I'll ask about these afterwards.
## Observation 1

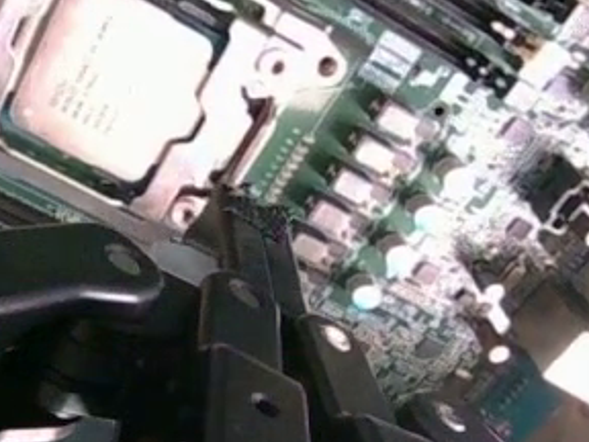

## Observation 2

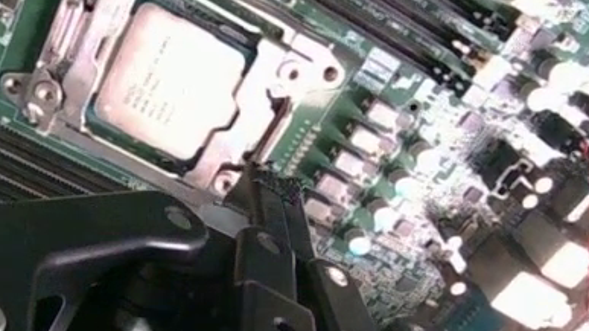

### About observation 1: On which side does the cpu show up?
left

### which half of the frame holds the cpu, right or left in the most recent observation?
left

